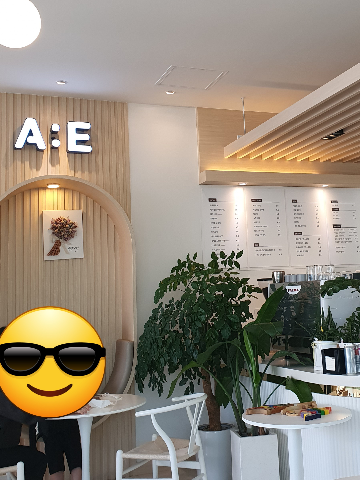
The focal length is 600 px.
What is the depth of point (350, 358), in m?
3.424
